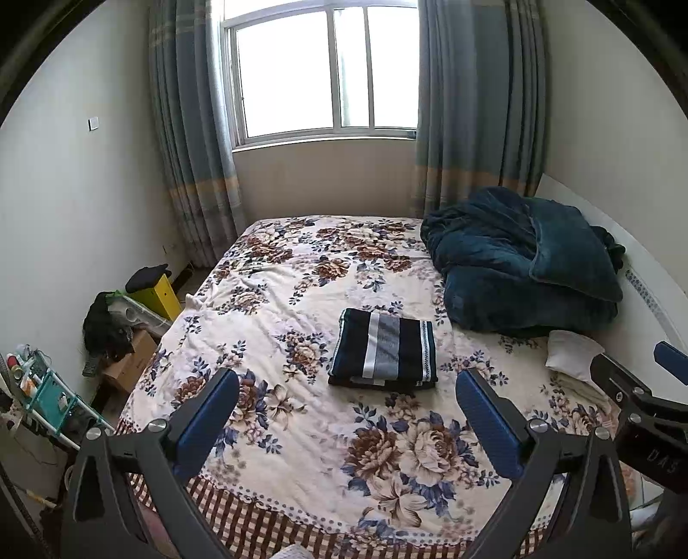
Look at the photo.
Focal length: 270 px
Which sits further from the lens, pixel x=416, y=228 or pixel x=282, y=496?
Pixel x=416, y=228.
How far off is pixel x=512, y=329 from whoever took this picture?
82.6 cm.
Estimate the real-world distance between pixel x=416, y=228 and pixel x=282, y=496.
139.2 cm.
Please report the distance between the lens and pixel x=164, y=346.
87.6 cm.
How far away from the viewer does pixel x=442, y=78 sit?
106.4 cm.
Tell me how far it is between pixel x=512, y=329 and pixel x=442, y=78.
139.7 cm.
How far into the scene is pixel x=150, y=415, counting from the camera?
61.5 cm.
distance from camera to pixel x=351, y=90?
137.6 cm.
